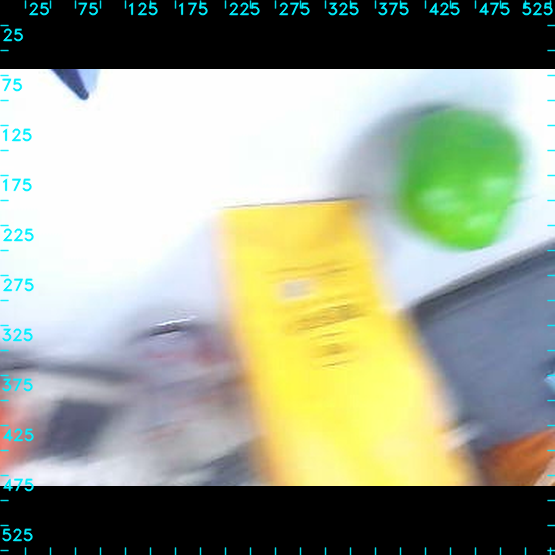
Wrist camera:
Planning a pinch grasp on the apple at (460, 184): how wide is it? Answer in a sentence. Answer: I'd put it at 69 millimeters.
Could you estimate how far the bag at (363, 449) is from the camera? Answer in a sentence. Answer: I'd say 359 millimeters.
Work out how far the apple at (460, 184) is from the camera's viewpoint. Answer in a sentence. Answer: The depth is 380 millimeters.
